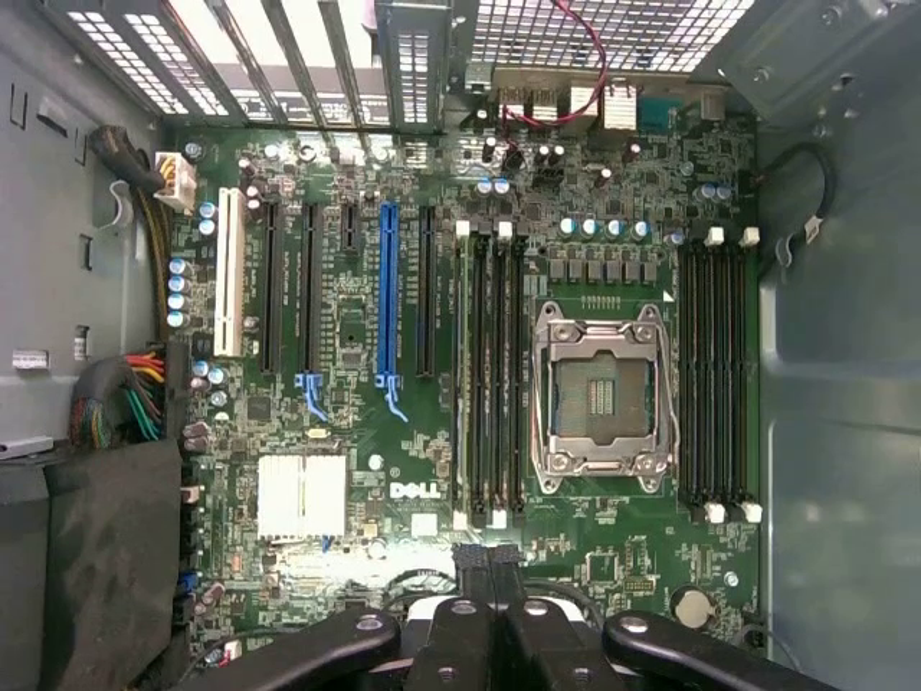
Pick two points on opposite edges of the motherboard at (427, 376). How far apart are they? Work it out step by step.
Actual size ≈ 30.6 cm
Opposite edges: (194, 379), (756, 373)
Apparent size = √((756 - 194)² + (379 - 373)²) = 562 px
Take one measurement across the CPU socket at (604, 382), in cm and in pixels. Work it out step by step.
Actual size ≈ 8.4 cm
Opposite edges: (604, 321), (604, 475)
Apparent size = 475 - 321 = 154 px
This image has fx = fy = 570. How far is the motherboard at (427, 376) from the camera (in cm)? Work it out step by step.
Depth = focal length × actual size / apparent size = 570 × 30.6 / 562 = 31.0 cm
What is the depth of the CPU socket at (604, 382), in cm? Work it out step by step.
Depth = focal length × actual size / apparent size = 570 × 8.4 / 154 = 31.1 cm
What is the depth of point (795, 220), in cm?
29.3
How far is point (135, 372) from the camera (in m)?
0.260
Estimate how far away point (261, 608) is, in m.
0.297
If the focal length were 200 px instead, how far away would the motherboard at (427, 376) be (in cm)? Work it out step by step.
Depth = focal length × actual size / apparent size = 200 × 30.6 / 562 = 10.9 cm
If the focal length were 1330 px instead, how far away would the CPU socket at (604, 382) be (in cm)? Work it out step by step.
Depth = focal length × actual size / apparent size = 1330 × 8.4 / 154 = 72.5 cm
